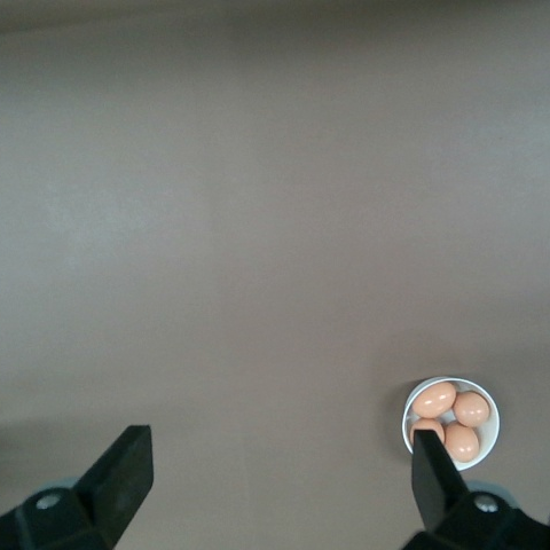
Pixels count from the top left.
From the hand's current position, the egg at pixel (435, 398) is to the right.
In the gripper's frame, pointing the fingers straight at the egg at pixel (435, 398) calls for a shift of 16 cm to the right and 13 cm down.
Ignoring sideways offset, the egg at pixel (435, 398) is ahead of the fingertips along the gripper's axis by 37 cm.
